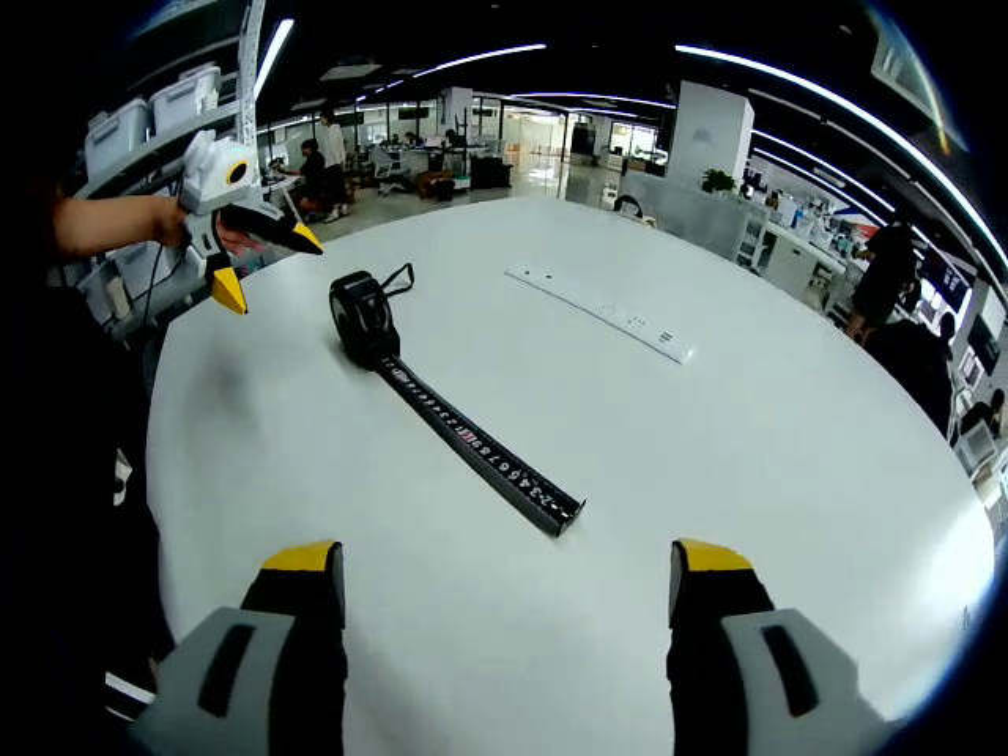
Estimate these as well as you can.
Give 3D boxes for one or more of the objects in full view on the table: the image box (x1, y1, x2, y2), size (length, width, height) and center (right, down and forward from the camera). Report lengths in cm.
black tape measure: [329, 265, 584, 536]; [28.2, 7.2, 8.0]; [-4.9, -0.3, 25.9] cm

